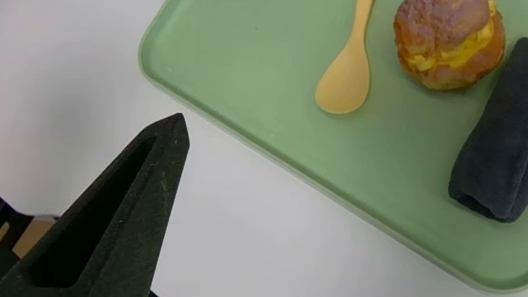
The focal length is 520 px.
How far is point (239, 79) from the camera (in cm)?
43.7
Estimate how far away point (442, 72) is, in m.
0.356
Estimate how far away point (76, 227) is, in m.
0.084
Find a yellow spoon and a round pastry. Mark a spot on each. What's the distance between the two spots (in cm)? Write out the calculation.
Yellow spoon: at (343, 87), depth ~ 40.4 cm
Round pastry: at (449, 26), depth ~ 33.7 cm
Gap in the image plane ~ 7.6 cm
Depth gap = 40.4 - 33.7 = 6.7 cm
Total distance = sqrt(gap in the image plane**2 + depth gap**2) = sqrt(7.6**2 + 6.7**2) = 10.1 cm
